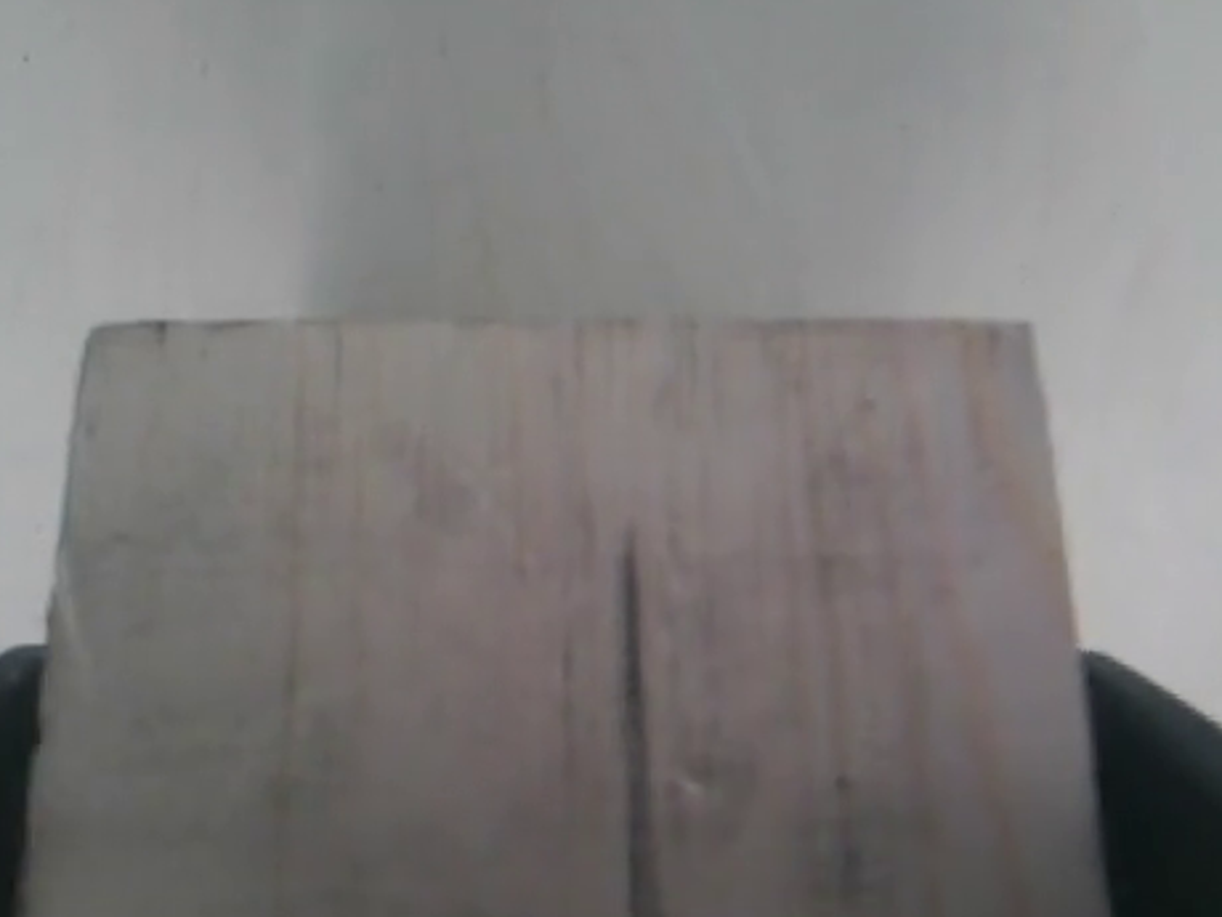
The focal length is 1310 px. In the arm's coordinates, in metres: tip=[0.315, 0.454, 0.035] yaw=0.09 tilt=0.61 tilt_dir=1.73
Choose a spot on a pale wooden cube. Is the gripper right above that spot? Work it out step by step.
Pale wooden cube: pixel (559, 700)
Spot straight below the gripper: (548, 729)
Offset right in the picture ≈ 0.002 m
Offset up in the picture ≈ 0.002 m
Picture right, in the arm's axes = (cos(yaw), sin(yaw)) = (cos(0.09), sin(0.09)) = (0.996, 0.090)
Picture up, in the arm's axes = (-sin(yaw), cos(yaw)) = (-0.090, 0.996)
Move = offset right × picture right + offset up × picture up = 0.002 × (0.996, 0.090) + 0.002 × (-0.090, 0.996) = (0.002, 0.002) m
New position = tip + move = (0.315, 0.454) + (0.002, 0.002) = (0.317, 0.456) m
Length of the move = √(0.002² + 0.002²) = 0.003 m
Lined up (within 0.02 m)? 0.003 < 0.02, so yes
